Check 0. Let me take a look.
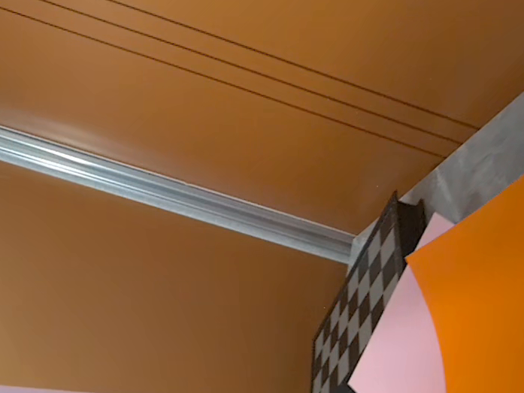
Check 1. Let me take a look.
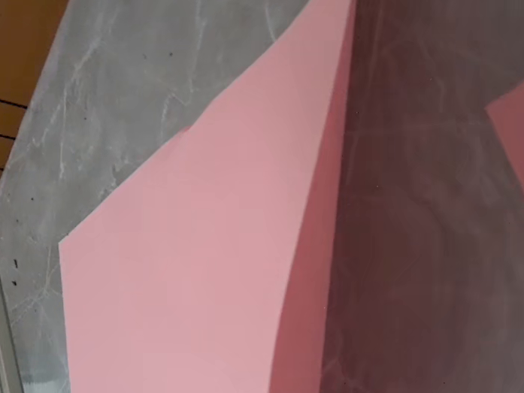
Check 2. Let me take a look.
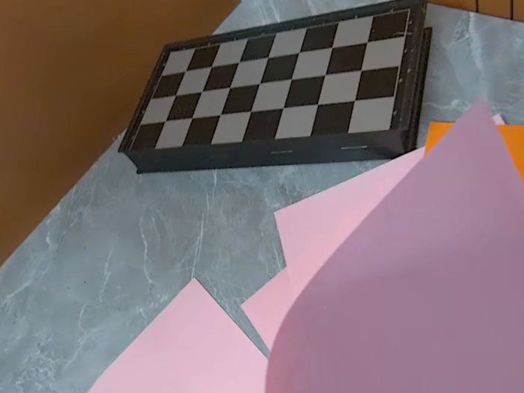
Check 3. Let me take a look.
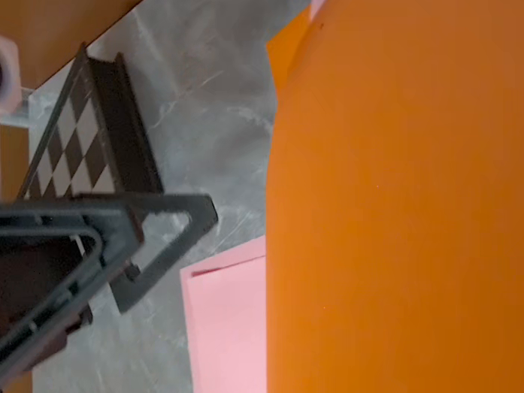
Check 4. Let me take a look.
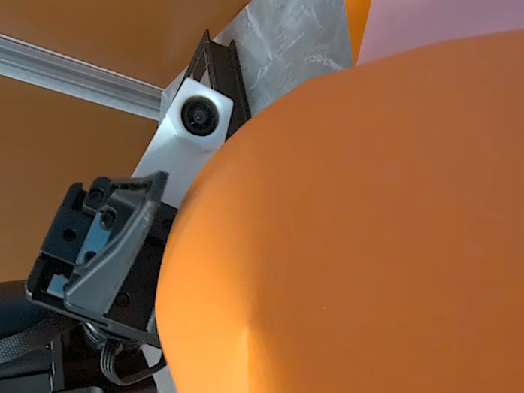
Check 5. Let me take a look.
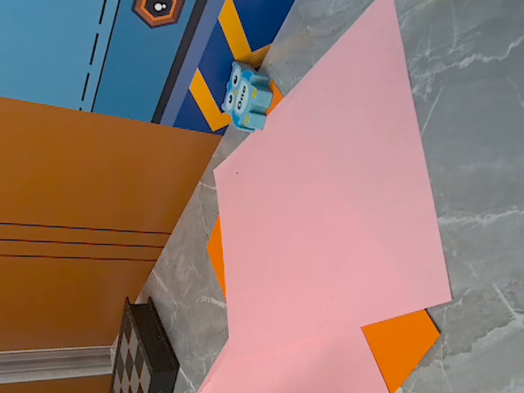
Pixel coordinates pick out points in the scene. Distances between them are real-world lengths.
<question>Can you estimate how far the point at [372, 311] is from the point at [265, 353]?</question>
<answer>Approximately 15.5 cm.</answer>
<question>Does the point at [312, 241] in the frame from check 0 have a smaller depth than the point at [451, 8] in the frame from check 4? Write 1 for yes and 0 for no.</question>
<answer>0</answer>
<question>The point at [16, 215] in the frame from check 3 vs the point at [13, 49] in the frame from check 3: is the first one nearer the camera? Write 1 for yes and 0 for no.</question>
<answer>1</answer>
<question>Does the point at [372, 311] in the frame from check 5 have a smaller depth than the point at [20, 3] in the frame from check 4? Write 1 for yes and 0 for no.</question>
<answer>1</answer>
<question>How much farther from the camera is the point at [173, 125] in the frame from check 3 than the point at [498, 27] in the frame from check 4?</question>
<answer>11.9 cm.</answer>
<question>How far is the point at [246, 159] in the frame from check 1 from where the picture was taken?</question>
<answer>Approximately 22.3 cm.</answer>
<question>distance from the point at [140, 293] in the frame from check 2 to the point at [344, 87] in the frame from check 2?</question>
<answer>Approximately 27.1 cm.</answer>
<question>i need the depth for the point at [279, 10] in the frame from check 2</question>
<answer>Approximately 68.1 cm.</answer>
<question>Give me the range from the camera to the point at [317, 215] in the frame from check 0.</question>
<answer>Approximately 90.2 cm.</answer>
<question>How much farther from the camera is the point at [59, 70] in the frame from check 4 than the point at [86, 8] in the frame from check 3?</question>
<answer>32.6 cm.</answer>
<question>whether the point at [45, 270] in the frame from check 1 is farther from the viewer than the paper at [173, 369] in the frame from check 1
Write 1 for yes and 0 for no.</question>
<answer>1</answer>
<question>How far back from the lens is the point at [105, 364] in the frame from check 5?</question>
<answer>Approximately 101.3 cm.</answer>
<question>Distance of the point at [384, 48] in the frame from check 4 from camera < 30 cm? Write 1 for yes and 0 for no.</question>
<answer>0</answer>
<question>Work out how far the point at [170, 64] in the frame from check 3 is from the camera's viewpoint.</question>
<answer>Approximately 44.5 cm.</answer>
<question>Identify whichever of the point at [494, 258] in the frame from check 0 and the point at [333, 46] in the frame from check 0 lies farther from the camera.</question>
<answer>The point at [333, 46] in the frame from check 0.</answer>
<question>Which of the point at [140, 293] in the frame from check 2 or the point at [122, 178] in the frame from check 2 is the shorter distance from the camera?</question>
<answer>The point at [140, 293] in the frame from check 2.</answer>
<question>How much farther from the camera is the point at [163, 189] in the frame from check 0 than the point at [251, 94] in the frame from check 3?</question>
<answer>56.3 cm.</answer>
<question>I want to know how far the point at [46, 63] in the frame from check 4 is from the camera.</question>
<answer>Approximately 85.4 cm.</answer>
